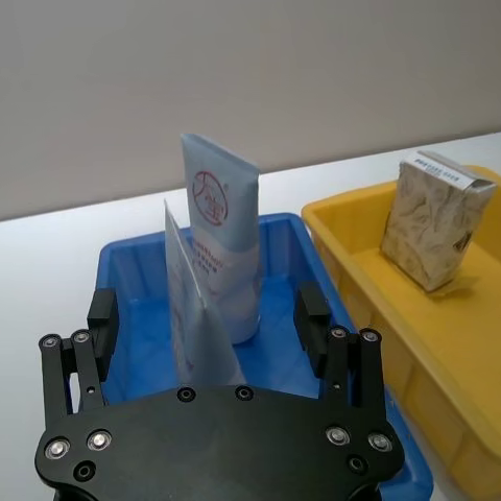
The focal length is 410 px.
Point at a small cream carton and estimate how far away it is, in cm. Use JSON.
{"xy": [439, 203], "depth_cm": 31.8}
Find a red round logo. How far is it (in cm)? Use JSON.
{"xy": [208, 192], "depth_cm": 28.0}
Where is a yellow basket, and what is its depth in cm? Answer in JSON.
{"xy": [454, 344], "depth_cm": 32.5}
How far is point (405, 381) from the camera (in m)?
0.274
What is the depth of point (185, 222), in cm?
48.2
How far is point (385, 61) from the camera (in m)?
0.480
